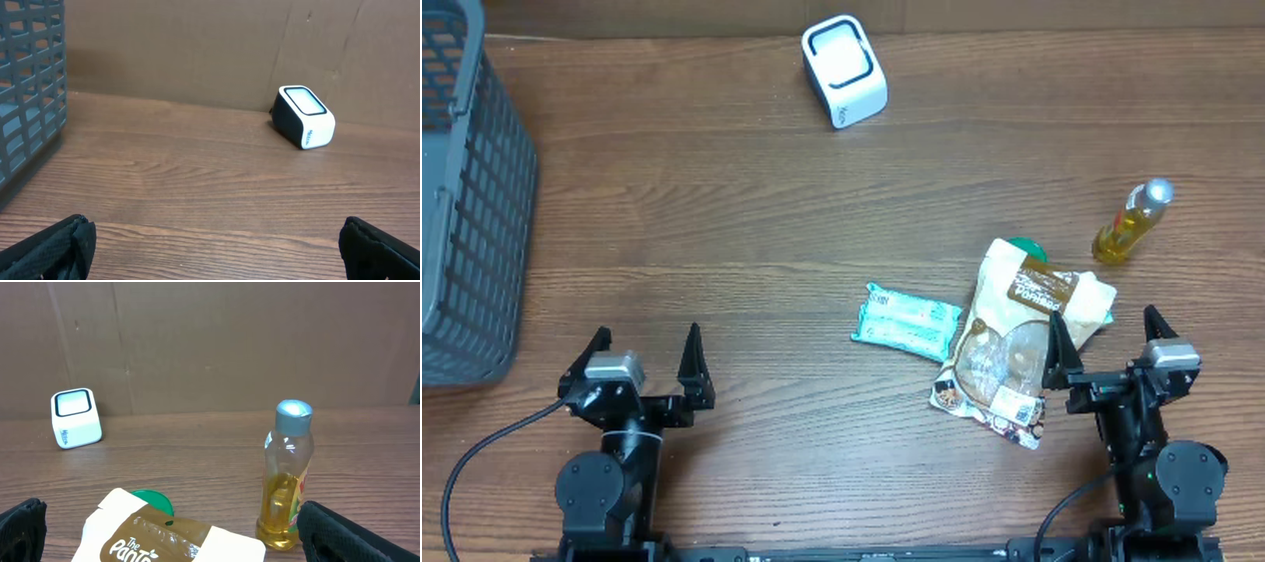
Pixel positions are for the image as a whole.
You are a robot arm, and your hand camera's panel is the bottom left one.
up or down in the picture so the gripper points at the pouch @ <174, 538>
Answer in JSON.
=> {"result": "down"}
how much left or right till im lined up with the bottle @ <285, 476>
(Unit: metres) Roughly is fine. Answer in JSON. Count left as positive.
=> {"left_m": -0.10}
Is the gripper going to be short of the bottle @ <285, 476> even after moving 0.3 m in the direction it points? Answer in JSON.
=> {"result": false}
